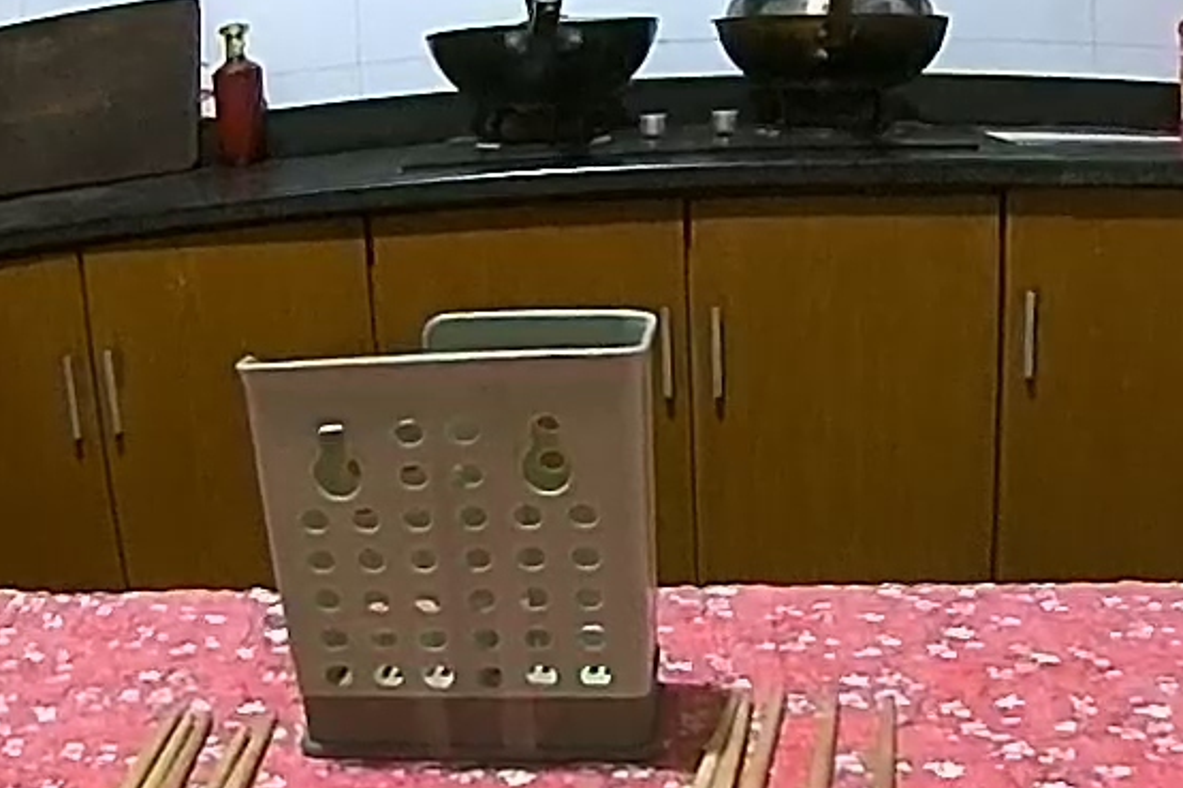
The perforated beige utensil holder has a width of 0.130 meters.
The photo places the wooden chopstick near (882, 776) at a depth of 0.433 meters.
